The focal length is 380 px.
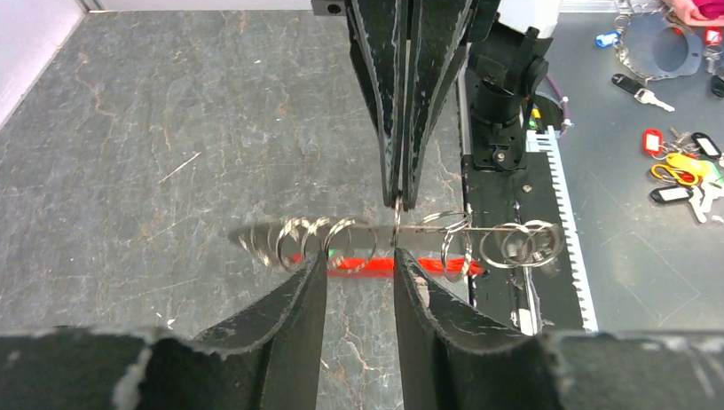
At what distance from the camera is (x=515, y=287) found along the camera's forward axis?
0.42 metres

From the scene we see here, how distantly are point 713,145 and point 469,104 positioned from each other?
32.2 centimetres

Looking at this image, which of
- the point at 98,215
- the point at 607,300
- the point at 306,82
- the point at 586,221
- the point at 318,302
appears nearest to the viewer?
the point at 318,302

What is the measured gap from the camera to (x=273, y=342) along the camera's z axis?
6.7cm

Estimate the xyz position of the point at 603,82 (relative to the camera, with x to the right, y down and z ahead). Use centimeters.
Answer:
(36.9, -18.8, 58.1)

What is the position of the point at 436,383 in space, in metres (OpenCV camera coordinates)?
(0.012, 0.030, 0.063)

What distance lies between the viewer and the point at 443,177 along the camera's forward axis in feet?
1.66

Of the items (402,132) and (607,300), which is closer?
(402,132)

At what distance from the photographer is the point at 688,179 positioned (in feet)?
1.57

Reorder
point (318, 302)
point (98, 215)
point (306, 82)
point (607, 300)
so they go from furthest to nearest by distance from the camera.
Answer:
point (306, 82)
point (98, 215)
point (607, 300)
point (318, 302)

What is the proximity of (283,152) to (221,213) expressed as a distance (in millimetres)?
121

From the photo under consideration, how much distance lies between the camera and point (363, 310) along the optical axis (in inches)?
16.59

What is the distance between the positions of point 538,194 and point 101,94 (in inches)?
27.00

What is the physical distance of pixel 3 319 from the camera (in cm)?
43.6

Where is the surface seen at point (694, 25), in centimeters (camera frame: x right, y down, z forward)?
(54.5, -29.5, 62.5)

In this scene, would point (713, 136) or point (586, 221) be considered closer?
point (586, 221)

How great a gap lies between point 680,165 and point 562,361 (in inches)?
23.75

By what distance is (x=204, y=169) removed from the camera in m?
0.54

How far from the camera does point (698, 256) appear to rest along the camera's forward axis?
43.0 centimetres

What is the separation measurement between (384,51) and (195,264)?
1.356ft

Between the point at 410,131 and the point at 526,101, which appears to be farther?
the point at 526,101

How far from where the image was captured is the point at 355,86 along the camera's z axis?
0.60 meters

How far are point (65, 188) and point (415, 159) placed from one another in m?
0.58
